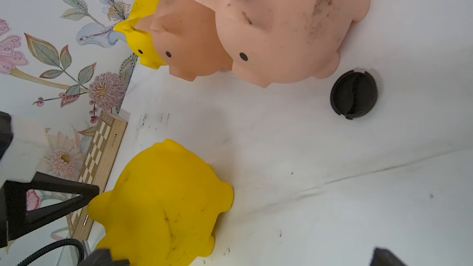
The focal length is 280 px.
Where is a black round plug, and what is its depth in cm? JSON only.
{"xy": [352, 93], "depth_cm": 20.9}
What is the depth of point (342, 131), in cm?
21.3
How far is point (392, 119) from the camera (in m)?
0.19
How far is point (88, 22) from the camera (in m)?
0.67
